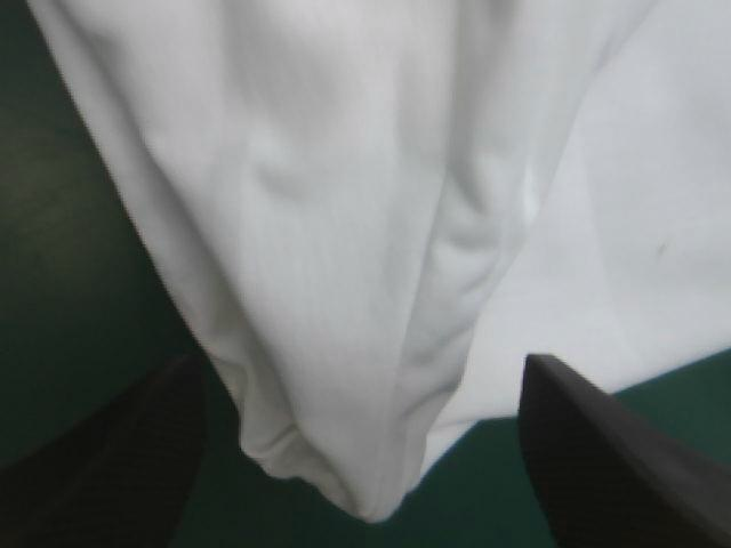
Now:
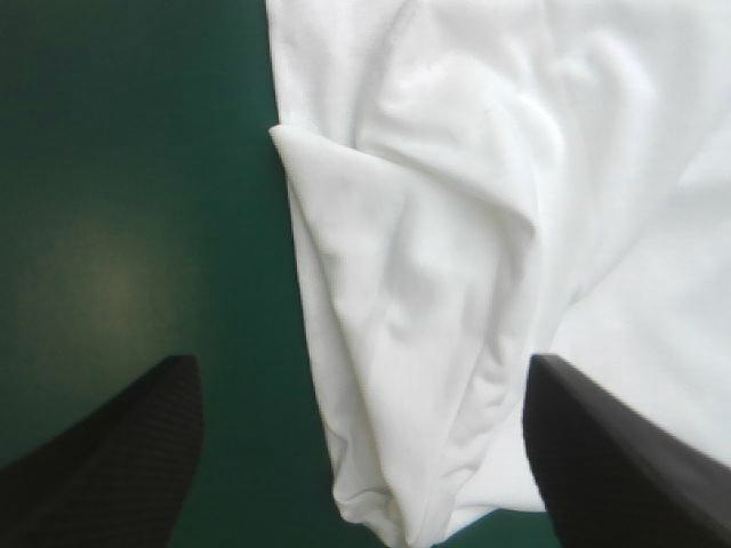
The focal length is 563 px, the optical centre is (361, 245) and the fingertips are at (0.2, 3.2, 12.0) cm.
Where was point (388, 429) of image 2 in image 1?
[295, 360]
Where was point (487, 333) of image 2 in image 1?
[450, 156]
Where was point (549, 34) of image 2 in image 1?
out of view
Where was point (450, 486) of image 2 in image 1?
[417, 427]
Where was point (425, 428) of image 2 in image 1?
[360, 347]
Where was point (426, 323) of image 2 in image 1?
[329, 153]
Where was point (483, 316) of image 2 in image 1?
[440, 123]
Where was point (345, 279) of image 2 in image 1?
[149, 84]
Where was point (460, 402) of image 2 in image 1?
[416, 293]
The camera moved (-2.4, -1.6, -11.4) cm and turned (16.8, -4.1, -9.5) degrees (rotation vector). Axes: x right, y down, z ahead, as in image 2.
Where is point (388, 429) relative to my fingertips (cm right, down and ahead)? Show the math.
Same point in image 1: (295, 360)
Lens distortion: small
Without the rotation = (295, 360) rotated by (-16.8, 4.1, 9.5) degrees = (296, 535)
Disparity in y = 535 - 429 = 106 px
Pixels from centre = 535 - 245 = 290 px
Depth = (focal length × move down - pixels from centre × move ahead) / disparity = (563 × (-1.6) - 290 × (-11.4)) / 106 = (-900.8 - (-3306)) / 106 = 2405.2 / 106 = 22.7 cm
Right of the camera = (x - centre x) × depth / focal length = (388 - 361) × 22.7 / 563 = 1.1 cm
Down from the camera = (y - centre y) × depth / focal length = (429 - 245) × 22.7 / 563 = 7.4 cm
Offset = (right, down, depth) - fingertips = (1.1, 7.4, 22.7) - (0.2, 3.2, 12.0) = (0.9, 4.2, 10.7) cm
Between the fingers? no
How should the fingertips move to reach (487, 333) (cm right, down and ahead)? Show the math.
Same point in image 1: (450, 156)
Lens distortion: small
Without the rotation = (450, 156) rotated by (-16.8, 4.1, 9.5) degrees = (492, 341)
Disparity in y = 341 - 333 = 8 px, too small to triangulate
Depth by eye ≈ 24.0 cm
Right of the camera = (x - centre x) × depth / focal length = (487 - 361) × 24.0 / 563 = 5.4 cm
Down from the camera = (y - centre y) × depth / focal length = (333 - 245) × 24.0 / 563 = 3.8 cm
Offset = (right, down, depth) - fingertips = (5.4, 3.8, 24.0) - (0.2, 3.2, 12.0) = (5.2, 0.6, 12.0) cm
Between the fingers? no
